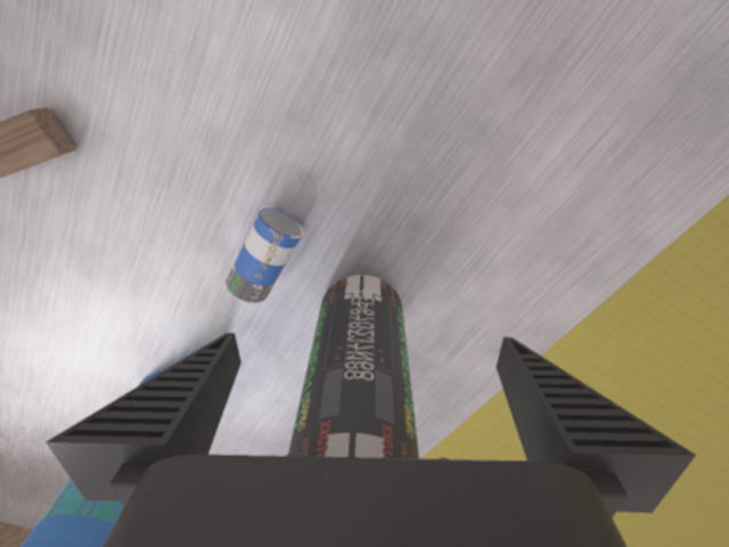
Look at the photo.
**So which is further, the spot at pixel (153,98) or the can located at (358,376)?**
the spot at pixel (153,98)

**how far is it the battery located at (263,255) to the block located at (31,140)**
4.9 inches

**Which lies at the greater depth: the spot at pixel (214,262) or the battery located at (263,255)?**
the spot at pixel (214,262)

